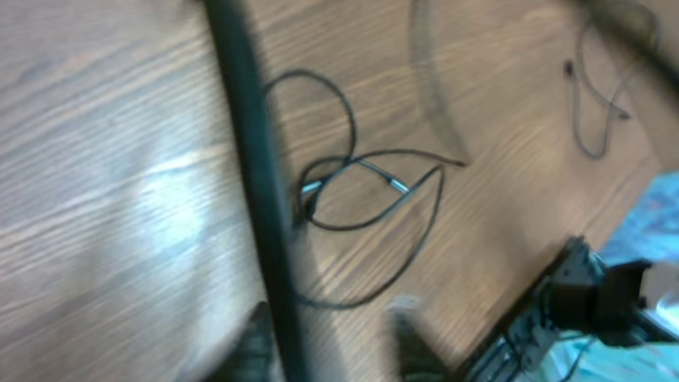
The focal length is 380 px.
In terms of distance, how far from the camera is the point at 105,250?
12.42 inches

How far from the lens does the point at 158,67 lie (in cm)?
36.4

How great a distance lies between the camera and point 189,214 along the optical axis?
0.353 metres

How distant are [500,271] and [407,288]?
165 millimetres

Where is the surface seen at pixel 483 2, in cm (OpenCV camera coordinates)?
(24.5, -32.1, 63.4)

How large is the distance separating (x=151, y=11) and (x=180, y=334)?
1.022ft

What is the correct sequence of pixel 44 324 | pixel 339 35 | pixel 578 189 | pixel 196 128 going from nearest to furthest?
pixel 44 324 → pixel 196 128 → pixel 339 35 → pixel 578 189

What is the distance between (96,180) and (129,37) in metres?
0.142

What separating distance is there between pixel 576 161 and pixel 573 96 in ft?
0.445

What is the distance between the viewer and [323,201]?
1.377 ft

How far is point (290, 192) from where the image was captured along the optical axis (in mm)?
404

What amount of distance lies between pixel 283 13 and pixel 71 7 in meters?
0.210

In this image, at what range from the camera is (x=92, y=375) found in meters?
0.296

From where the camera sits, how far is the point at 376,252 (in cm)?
43.9

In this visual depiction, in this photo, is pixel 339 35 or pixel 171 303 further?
pixel 339 35

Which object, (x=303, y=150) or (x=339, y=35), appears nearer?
(x=303, y=150)

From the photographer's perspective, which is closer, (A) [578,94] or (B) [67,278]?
(B) [67,278]

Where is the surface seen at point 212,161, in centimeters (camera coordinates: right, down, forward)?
(-12.5, -2.9, 37.1)

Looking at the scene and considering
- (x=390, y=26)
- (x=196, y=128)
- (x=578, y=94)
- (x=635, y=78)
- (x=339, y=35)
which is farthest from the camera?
(x=635, y=78)

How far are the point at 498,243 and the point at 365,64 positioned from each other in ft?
1.022

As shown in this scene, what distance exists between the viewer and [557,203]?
2.038ft

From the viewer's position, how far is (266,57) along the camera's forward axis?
42.1 cm

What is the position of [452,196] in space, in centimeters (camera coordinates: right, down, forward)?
(15.3, 0.8, 51.3)
